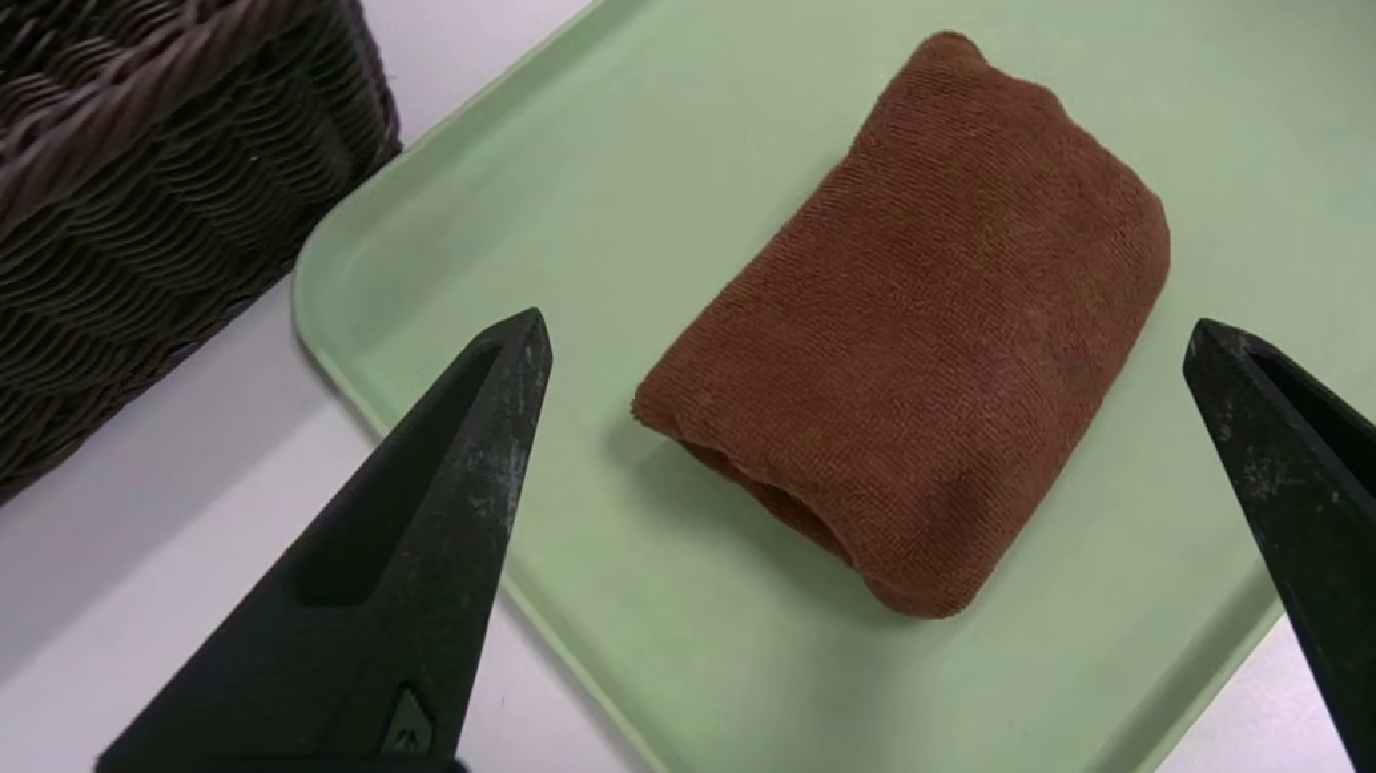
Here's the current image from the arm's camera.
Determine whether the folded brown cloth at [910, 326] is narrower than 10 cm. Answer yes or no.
No.
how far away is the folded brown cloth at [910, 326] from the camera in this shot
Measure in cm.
~17.8 cm.
